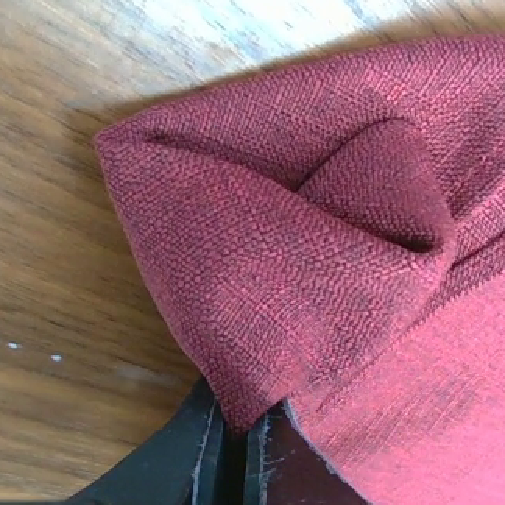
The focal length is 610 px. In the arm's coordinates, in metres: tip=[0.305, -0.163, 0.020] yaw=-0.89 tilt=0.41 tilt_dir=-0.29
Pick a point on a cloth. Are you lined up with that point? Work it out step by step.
Cloth: at (476, 248)
Spot straight below the gripper: (230, 357)
Offset right in the image ≈ 0.063 m
Offset up in the image ≈ 0.025 m
Image right, in the arm's axes = (cos(yaw), sin(yaw)) = (cos(-0.89), sin(-0.89)) = (0.629, -0.777)
Image up, in the arm's axes = (-sin(yaw), cos(yaw)) = (0.777, 0.629)
Move = offset right × image right + offset up × image up = 0.063 × (0.629, -0.777) + 0.025 × (0.777, 0.629) = (0.059, -0.033) m
New position = tip + move = (0.305, -0.163) + (0.059, -0.033) = (0.364, -0.196) m
Distance to move = √(0.059² + (-0.033)²) = 0.068 m
Lined up (within 0.02 m)? 0.068 ≥ 0.02, so no
